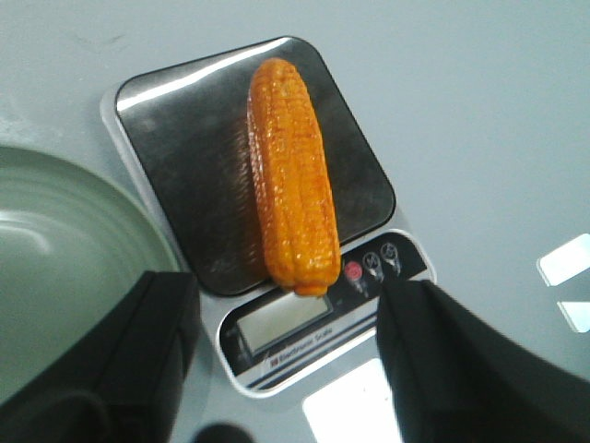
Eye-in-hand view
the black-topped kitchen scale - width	13.6 cm
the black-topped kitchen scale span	19.4 cm
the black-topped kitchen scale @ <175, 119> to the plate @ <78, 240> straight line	8.8 cm
